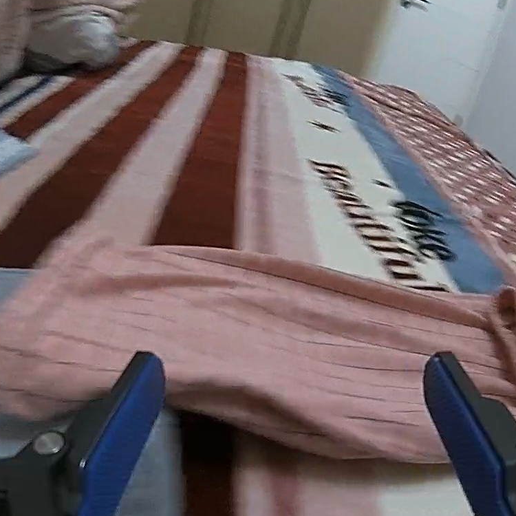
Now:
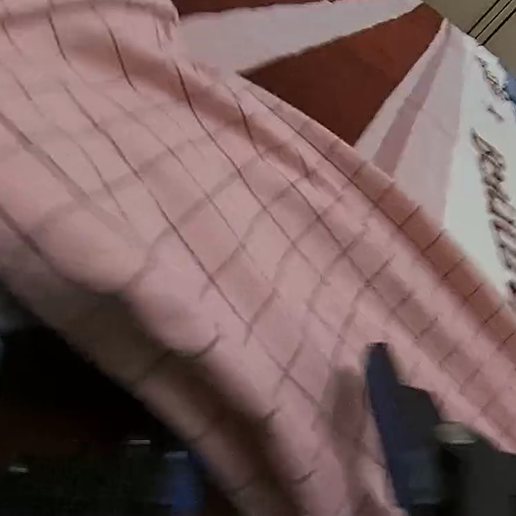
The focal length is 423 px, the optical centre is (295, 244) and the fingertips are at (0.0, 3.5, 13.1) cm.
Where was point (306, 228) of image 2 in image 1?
[244, 310]
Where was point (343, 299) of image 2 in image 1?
[282, 334]
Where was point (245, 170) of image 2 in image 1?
[200, 302]
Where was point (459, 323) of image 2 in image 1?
[354, 310]
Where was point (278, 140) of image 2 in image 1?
[206, 276]
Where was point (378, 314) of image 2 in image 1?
[303, 332]
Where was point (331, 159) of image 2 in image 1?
[231, 263]
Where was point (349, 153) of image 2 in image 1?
[235, 255]
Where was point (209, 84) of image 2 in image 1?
[160, 270]
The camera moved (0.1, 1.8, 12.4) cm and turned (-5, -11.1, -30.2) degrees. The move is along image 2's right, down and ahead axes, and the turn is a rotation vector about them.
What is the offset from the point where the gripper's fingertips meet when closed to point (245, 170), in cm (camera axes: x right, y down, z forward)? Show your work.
Same point in image 1: (200, 302)
Lens distortion: small
With the camera's turn undone = (200, 302) rotated by (5, 11.1, 30.2) degrees = (274, 232)
Shift in y = 232 − 170 = 62 px
Pixels from centre = 232 − 244 = -12 px
Depth = (focal length × move down − pixels from centre × move ahead) / shift = (423 × 1.8 − (-12) × 12.4) / 62 = (761.4 − (-148.8)) / 62 = 910.2 / 62 = 14.7 cm
Right of the camera = (x − centre x) × depth / focal length = (245 − 295) × 14.7 / 423 = -1.7 cm
Down from the camera = (y − centre y) × depth / focal length = (170 − 244) × 14.7 / 423 = -2.6 cm
From the fingertips = (right, down, depth) − fingertips = (-1.7, -2.6, 14.7) − (0.0, 3.5, 13.1) = (-1.7, -6.1, 1.6) cm
If I closed now, would that point be between the fingertips? no
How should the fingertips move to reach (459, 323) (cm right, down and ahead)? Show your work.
Same point in image 1: (354, 310)
Lens distortion: too large to triangulate
Estimated depth ≈ 17.9 cm
Right of the camera ≈ 7.4 cm
Down from the camera ≈ 3.6 cm
From the fingertips = (right, down, depth) − fingertips = (7.4, 3.6, 17.9) − (0.0, 3.5, 13.1) = (7.4, 0.1, 4.8) cm
If I closed now, would that point be between the fingertips? no
